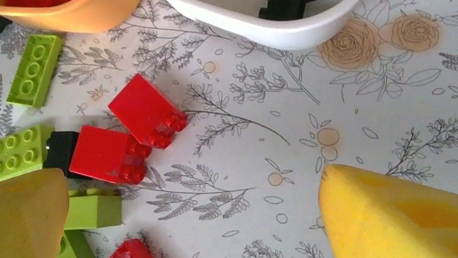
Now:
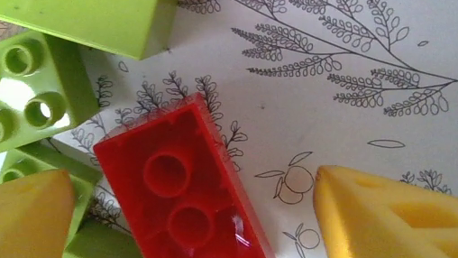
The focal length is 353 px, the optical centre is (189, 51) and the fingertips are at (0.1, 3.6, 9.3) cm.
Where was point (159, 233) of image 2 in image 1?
out of view
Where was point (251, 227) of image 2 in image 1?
out of view
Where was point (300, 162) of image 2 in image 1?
out of view
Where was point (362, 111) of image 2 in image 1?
[213, 220]
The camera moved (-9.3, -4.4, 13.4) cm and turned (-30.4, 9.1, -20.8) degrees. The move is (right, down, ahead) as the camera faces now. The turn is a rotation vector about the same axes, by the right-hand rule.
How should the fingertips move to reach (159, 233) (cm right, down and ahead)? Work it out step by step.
In image 1: out of view, so can't triangulate
Depth ≈ 10.2 cm
Right of the camera = (x - centre x) × depth / focal length = (159 - 189) × 10.2 / 353 = -0.9 cm
Down from the camera = (y - centre y) × depth / focal length = (233 - 51) × 10.2 / 353 = 5.3 cm
From the fingertips = (right, down, depth) - fingertips = (-0.9, 5.3, 10.2) - (0.1, 3.6, 9.3) = (-1.0, 1.7, 0.9) cm
Between the fingers? no
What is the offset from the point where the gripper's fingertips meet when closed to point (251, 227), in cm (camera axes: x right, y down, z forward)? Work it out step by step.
In image 1: out of view, so can't triangulate
Depth ≈ 9.8 cm
Right of the camera = (x - centre x) × depth / focal length = (251 - 189) × 9.8 / 353 = 1.7 cm
Down from the camera = (y - centre y) × depth / focal length = (227 - 51) × 9.8 / 353 = 4.9 cm
From the fingertips = (right, down, depth) - fingertips = (1.7, 4.9, 9.8) - (0.1, 3.6, 9.3) = (1.6, 1.3, 0.5) cm
Between the fingers? maybe
